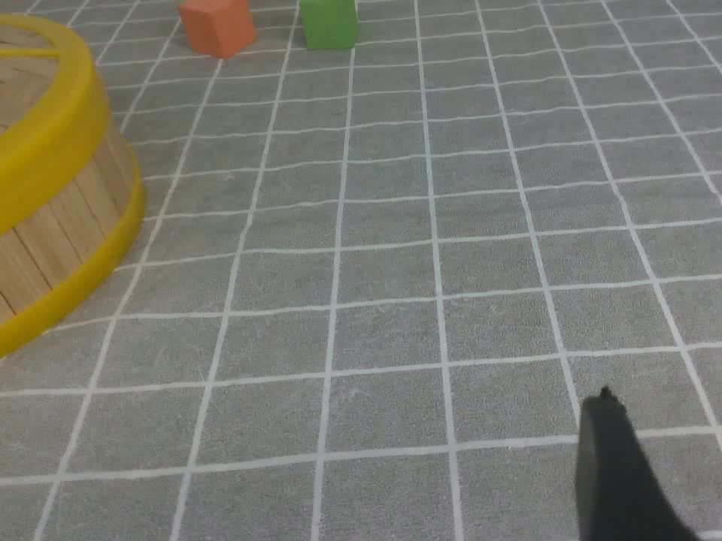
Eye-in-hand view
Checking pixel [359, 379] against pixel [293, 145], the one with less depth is pixel [359, 379].
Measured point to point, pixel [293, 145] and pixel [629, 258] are 218 millimetres apart.
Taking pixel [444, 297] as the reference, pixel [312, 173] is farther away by 90 millimetres.
